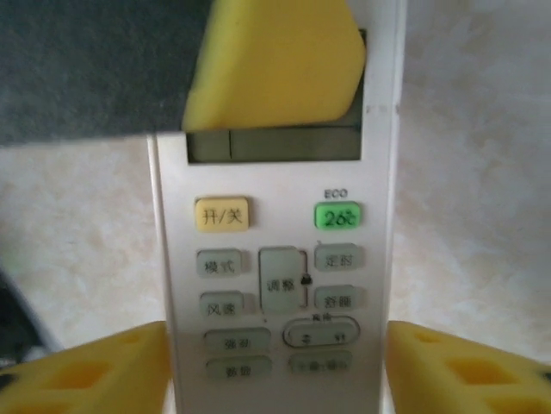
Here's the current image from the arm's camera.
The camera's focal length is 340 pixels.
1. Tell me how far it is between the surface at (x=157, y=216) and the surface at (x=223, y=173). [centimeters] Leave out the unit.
1.8
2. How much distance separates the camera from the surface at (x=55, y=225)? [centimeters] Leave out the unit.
36.5
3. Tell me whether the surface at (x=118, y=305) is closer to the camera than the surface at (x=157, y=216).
No.
